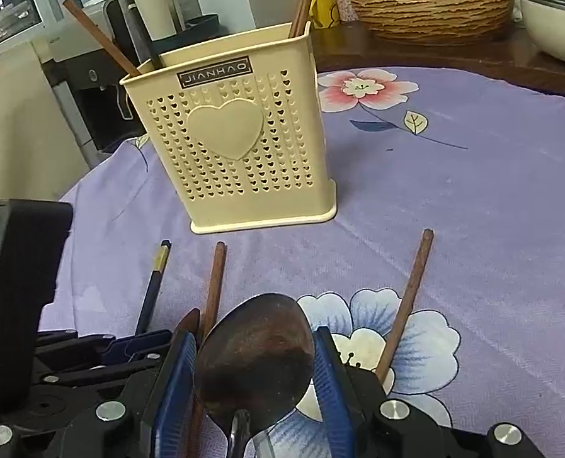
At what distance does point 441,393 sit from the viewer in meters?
0.185

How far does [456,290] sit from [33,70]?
1113mm

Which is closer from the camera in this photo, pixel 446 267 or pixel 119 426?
pixel 119 426

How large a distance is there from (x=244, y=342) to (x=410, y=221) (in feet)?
0.740

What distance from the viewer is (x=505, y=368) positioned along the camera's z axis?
18.2 cm

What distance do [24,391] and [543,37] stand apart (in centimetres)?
80.5

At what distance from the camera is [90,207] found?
0.433 m

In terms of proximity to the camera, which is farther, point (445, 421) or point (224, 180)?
point (224, 180)

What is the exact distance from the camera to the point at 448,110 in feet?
1.426

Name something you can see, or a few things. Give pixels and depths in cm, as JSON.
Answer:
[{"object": "steel spoon", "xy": [256, 357], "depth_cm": 10.9}, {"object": "cream holder", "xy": [237, 143], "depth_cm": 28.4}]

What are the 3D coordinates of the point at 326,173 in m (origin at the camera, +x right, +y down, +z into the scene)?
(0.035, -0.044, 0.306)

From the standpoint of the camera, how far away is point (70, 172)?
39.93 inches

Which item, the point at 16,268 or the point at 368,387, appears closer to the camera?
the point at 368,387

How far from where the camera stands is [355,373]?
9.8cm

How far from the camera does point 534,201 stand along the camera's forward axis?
27.7cm

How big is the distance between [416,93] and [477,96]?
8.7 centimetres

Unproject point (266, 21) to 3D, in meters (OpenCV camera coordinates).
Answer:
(-0.034, -0.525, 0.875)

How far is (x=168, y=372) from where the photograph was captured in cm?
9.4
